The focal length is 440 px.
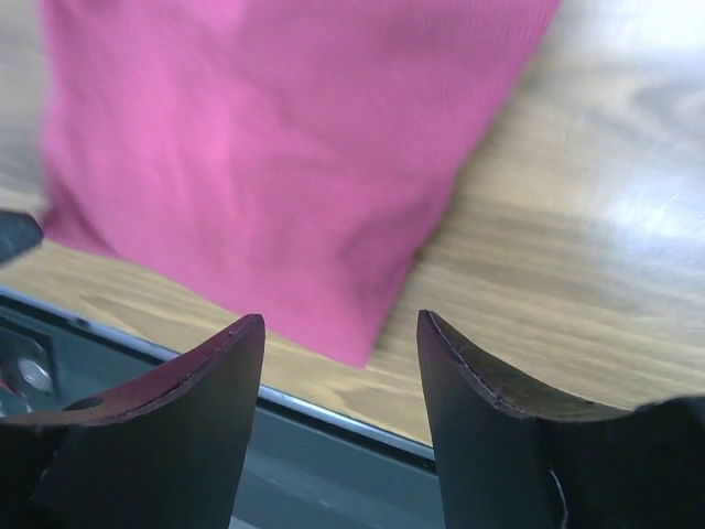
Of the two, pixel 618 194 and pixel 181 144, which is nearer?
pixel 618 194

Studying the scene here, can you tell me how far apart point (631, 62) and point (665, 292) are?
85 millimetres

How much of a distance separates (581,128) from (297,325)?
0.490ft

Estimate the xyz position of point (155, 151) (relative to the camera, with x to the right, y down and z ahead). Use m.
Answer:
(-0.097, -0.056, 0.210)

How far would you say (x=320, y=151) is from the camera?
0.577ft

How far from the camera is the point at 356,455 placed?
25.6 cm

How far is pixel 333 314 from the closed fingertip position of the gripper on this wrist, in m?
0.060

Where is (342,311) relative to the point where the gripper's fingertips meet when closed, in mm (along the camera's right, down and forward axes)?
(-1, 1, 58)

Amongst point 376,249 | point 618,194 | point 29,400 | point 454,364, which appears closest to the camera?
point 454,364

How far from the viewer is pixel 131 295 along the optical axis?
0.895ft

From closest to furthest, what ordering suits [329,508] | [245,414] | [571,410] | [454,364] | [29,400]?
1. [571,410]
2. [454,364]
3. [245,414]
4. [329,508]
5. [29,400]

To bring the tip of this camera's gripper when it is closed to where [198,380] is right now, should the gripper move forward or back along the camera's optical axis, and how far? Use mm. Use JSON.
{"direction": "back", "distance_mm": 60}

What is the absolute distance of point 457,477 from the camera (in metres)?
0.094

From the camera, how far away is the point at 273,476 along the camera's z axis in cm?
29.4

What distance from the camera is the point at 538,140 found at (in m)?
0.157

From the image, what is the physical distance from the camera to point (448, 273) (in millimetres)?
191

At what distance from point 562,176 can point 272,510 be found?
294 mm

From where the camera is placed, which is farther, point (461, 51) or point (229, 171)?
point (229, 171)

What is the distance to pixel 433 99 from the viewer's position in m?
0.152

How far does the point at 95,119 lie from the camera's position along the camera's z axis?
21.6 cm

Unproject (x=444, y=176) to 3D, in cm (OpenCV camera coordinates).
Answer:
(3.3, -3.4, 16.2)

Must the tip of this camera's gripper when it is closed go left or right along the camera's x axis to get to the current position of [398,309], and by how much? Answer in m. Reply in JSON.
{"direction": "right", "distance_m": 0.026}

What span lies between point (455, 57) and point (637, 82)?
59 mm

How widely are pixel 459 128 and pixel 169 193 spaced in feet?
0.477

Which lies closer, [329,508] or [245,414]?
[245,414]

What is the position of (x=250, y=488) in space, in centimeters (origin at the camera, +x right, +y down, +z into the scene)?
(-7.5, 15.9, 31.1)

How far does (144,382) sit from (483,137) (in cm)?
13.8
